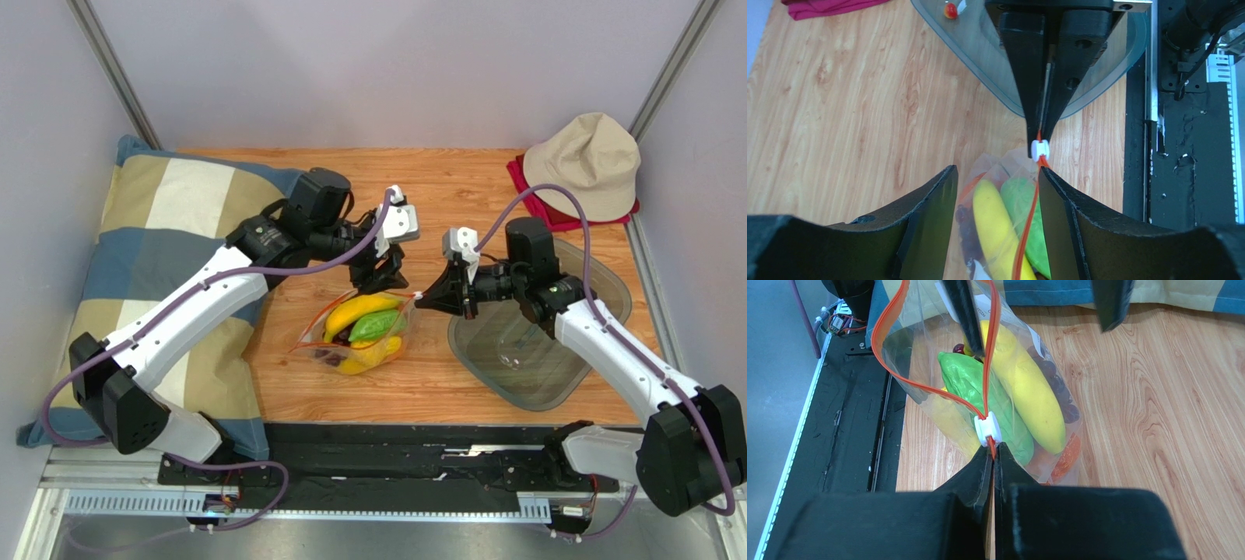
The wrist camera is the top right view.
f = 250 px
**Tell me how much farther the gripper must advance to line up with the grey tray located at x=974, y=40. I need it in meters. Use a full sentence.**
In the pointing direction, the distance still to close between the jaws and the grey tray located at x=974, y=40 is 0.355 m.

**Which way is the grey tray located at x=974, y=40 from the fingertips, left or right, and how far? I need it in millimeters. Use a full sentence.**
Measured left/right from the fingertips, the grey tray located at x=974, y=40 sits 47 mm to the left.

